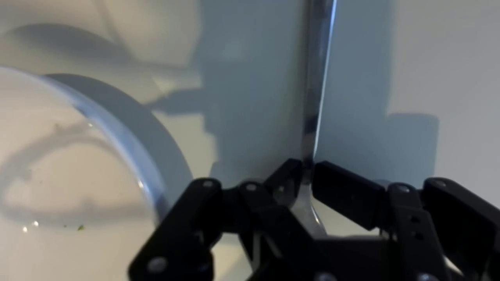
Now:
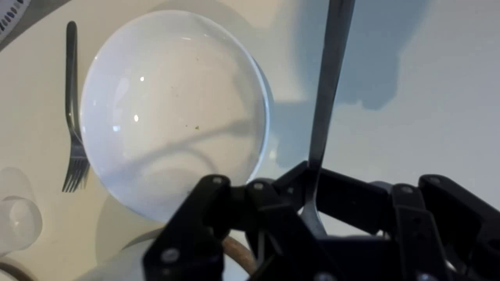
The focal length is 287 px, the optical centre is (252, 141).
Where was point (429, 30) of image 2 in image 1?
[410, 33]
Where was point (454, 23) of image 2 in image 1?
[446, 17]
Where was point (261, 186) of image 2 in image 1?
on the gripper
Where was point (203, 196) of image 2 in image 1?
on the gripper
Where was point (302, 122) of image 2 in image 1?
hidden
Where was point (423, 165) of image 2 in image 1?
hidden
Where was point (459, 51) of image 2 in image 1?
[460, 61]
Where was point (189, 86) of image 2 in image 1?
[58, 166]
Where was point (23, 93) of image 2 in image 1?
out of view
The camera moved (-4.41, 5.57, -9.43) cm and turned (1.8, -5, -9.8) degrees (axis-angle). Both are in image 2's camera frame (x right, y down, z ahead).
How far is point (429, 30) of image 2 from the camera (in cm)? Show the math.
Same point in image 1: (410, 33)
Lens distortion: small
Without the rotation = (410, 33) rotated by (-1.8, 5, 9.8) degrees = (459, 69)
Parallax in y = 69 - 30 = 39 px
Pixels from centre = 69 - 141 = -72 px
Depth = (focal length * move down - pixels from centre * move ahead) / parallax = (287 * 5.57 - (-72) * (-9.43)) / 39 = (1598.59 - 678.96) / 39 = 919.63 / 39 = 23.6 cm
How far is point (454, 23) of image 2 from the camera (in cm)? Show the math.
Same point in image 1: (446, 17)
Lens distortion: small
Without the rotation = (446, 17) rotated by (-1.8, 5, 9.8) degrees = (501, 58)
Parallax in x = 501 - 454 = 47 px
Pixels from centre = 501 - 252 = 249 px
Depth = (focal length * move right - pixels from centre * move ahead) / parallax = (287 * (-4.41) - 249 * (-9.43)) / 47 = (-1265.67 - (-2348.07)) / 47 = 1082.4 / 47 = 23.0 cm
